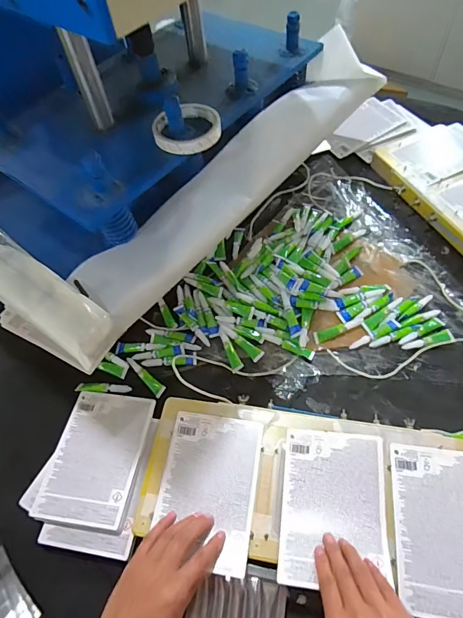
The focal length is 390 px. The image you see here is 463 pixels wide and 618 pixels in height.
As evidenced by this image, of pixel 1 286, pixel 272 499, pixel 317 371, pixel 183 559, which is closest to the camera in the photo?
pixel 183 559

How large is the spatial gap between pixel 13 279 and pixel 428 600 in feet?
1.951

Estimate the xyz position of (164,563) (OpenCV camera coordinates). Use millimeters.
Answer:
(-66, 254, 393)

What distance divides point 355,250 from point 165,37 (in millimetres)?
491

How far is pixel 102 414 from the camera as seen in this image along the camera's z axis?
56.4 centimetres

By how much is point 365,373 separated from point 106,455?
1.244 ft

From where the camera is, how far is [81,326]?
1.544ft

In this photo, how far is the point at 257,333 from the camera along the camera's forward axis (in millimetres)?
612

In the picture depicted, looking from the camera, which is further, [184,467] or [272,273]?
[272,273]

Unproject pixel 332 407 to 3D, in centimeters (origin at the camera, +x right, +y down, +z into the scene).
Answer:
(14.2, 13.8, 55.2)

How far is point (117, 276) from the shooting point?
1.613ft

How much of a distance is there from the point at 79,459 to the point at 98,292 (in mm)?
229

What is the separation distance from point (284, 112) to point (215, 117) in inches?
5.70

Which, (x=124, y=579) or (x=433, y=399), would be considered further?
(x=433, y=399)

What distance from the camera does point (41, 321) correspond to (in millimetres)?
470

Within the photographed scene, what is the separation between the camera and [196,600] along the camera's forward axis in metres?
0.432

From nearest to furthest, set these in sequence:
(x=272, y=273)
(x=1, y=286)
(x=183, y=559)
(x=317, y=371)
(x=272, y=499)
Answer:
(x=183, y=559) < (x=272, y=499) < (x=1, y=286) < (x=317, y=371) < (x=272, y=273)

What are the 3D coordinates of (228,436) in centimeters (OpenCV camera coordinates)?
(-0.4, 16.4, 50.5)

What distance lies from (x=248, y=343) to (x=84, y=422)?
26.1 cm

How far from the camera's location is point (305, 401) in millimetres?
565

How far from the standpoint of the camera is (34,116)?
656mm

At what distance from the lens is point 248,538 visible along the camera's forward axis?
443 mm
